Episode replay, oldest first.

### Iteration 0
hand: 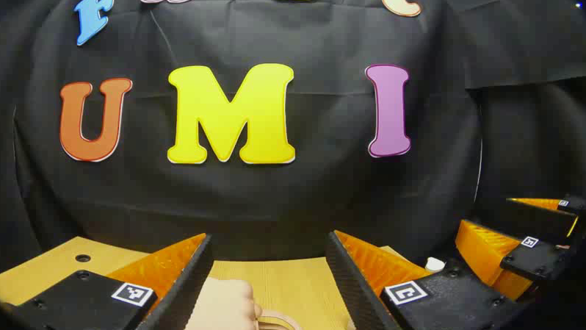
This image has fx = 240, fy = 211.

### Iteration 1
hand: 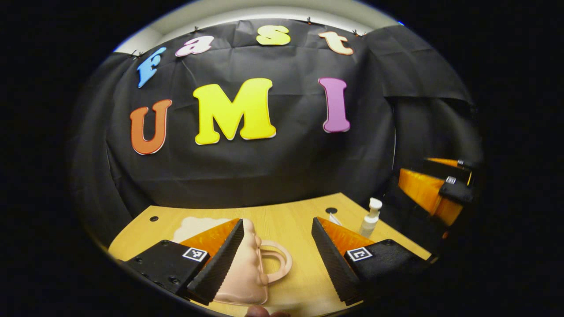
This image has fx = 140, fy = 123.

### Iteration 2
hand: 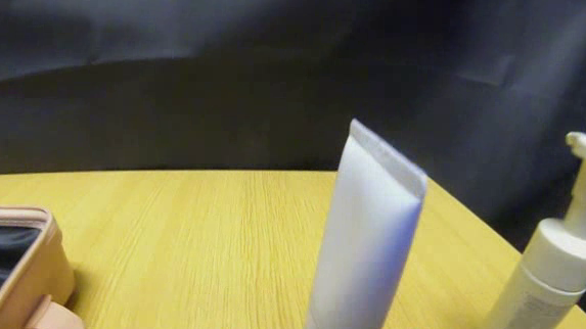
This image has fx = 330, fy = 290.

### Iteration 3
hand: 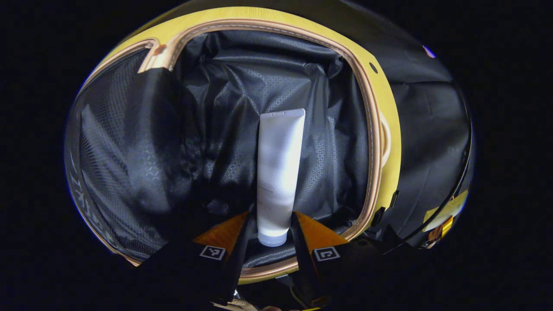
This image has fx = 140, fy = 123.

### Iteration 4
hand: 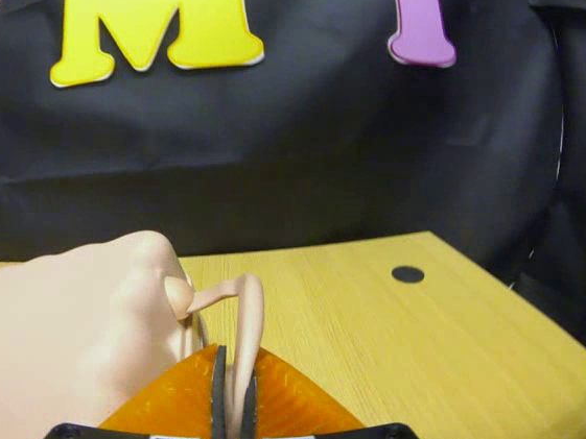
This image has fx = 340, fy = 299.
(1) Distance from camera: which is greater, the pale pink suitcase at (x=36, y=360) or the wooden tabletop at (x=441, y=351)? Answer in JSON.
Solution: {"estimate": "wooden tabletop"}
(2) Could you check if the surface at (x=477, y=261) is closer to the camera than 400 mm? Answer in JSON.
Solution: {"estimate": false}
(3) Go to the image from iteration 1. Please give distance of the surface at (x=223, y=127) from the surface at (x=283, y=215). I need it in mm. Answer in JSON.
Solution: {"estimate_mm": 469}
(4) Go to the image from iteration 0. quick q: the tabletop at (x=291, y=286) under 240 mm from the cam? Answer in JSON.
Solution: {"estimate": false}
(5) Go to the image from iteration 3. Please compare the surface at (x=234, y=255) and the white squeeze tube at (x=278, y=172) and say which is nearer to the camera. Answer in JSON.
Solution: {"estimate": "surface at (x=234, y=255)"}
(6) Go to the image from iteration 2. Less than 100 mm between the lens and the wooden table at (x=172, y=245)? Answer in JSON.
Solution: {"estimate": false}
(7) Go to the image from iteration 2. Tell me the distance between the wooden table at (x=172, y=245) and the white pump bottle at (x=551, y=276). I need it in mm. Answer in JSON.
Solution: {"estimate_mm": 290}
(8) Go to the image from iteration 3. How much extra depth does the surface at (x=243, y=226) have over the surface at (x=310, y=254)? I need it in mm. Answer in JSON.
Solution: {"estimate_mm": 43}
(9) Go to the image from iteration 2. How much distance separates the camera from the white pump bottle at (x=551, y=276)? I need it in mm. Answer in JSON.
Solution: {"estimate_mm": 109}
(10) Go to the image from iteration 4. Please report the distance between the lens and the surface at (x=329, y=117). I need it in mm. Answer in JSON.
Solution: {"estimate_mm": 505}
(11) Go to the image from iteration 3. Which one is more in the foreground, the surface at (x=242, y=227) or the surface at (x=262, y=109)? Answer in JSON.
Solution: {"estimate": "surface at (x=242, y=227)"}
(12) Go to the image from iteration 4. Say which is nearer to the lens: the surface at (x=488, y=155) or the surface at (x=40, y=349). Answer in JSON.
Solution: {"estimate": "surface at (x=40, y=349)"}
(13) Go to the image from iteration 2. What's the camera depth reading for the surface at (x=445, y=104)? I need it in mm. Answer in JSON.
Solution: {"estimate_mm": 445}
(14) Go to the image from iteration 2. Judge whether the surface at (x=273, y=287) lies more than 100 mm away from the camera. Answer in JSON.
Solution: {"estimate": true}
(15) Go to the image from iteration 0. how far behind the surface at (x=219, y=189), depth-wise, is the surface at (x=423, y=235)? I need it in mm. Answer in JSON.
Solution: {"estimate_mm": 110}
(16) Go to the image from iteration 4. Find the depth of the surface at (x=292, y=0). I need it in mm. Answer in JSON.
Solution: {"estimate_mm": 412}
